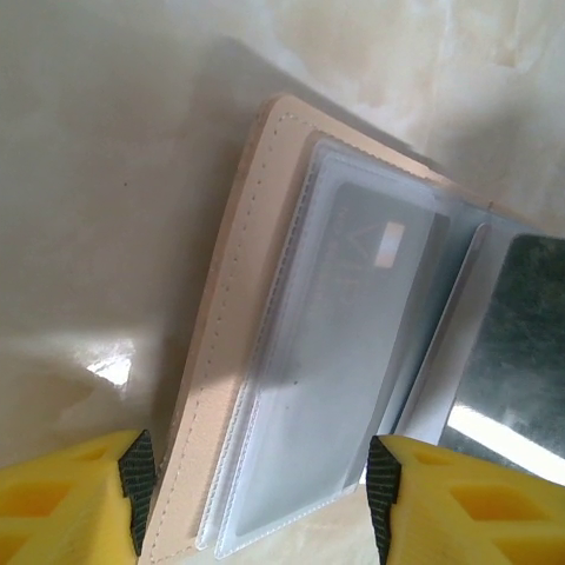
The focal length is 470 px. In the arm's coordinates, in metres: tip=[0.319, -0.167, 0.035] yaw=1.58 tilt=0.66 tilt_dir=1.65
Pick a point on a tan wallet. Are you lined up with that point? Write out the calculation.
Tan wallet: at (290, 126)
Going straight down, the gripper lands at: (228, 425)
Error right in the picture ~ 0.016 m
Error up in the picture ~ 0.061 m
Picture right, in the arm's axes = (cos(yaw), sin(yaw)) = (cos(1.58), sin(1.58)) = (-0.009, 1.000)
Picture up, in the arm's axes = (-sin(yaw), cos(yaw)) = (-1.000, -0.009)
Move = error right * picture right + error up * picture up = 0.016 * (-0.009, 1.000) + 0.061 * (-1.000, -0.009) = (-0.061, 0.015) m
Goal = tip + move = (0.319, -0.167) + (-0.061, 0.015) = (0.258, -0.152) m
Distance to move = sqrt((-0.061)**2 + 0.015**2) = 0.063 m
Lined up (within 0.02 m)? 0.063 >= 0.02, so no
